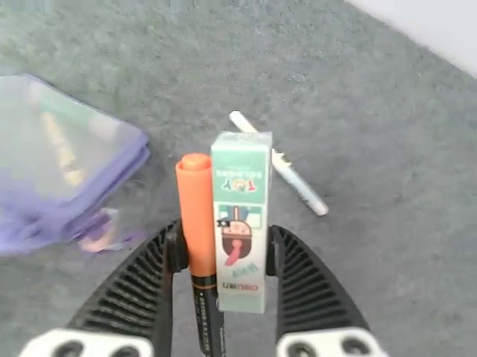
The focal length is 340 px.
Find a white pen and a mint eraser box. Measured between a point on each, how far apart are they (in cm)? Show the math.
White pen: pixel (282, 163), depth ≈ 34.9 cm
Mint eraser box: pixel (241, 154), depth ≈ 10.1 cm
Difference across the image ≈ 4.0 cm
Depth difference = 34.9 − 10.1 = 24.8 cm
Total distance = √(difference across the image² + depth difference²) = √(4.0² + 24.8²) = 25.1 cm
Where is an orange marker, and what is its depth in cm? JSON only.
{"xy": [194, 167], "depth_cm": 10.9}
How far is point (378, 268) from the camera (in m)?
0.357
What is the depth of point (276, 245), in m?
0.118
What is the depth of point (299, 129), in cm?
37.3
